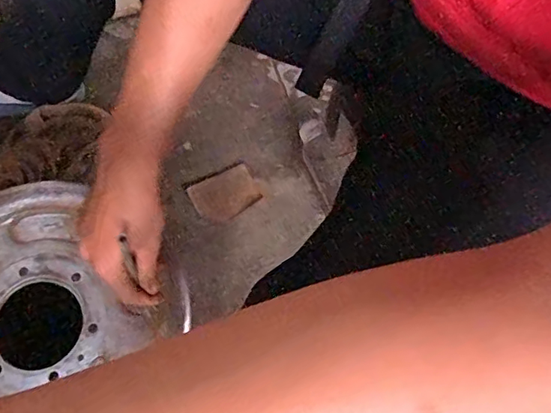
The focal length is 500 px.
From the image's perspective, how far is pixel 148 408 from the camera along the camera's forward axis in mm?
156

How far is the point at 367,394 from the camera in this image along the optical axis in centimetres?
16.9

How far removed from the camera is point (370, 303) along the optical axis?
0.187 meters

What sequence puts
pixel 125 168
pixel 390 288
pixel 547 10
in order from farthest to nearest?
pixel 125 168, pixel 547 10, pixel 390 288

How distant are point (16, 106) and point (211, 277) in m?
0.402

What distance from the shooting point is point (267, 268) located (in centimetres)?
73.8

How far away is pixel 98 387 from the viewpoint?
16.4cm

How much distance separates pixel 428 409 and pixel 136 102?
282 millimetres

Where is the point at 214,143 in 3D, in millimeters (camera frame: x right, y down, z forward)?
(-99, -102, 806)

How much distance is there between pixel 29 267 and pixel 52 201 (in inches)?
2.92

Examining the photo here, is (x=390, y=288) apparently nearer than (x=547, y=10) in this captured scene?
Yes

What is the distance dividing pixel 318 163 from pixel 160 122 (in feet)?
1.544

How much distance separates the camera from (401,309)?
184 millimetres

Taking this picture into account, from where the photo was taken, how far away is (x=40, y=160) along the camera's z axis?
74.3cm

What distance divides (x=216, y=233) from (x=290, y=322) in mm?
584

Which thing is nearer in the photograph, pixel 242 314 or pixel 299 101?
pixel 242 314

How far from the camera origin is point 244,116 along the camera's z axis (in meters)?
0.831

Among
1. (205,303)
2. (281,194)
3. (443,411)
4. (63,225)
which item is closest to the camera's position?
(443,411)

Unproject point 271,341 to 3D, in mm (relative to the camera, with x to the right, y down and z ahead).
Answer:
(-2, 47, 178)

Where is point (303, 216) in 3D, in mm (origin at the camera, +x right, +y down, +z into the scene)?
(42, 14, 773)

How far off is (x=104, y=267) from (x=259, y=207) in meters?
0.404

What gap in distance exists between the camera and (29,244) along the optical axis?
0.530 m

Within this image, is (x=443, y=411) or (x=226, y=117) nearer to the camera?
(x=443, y=411)
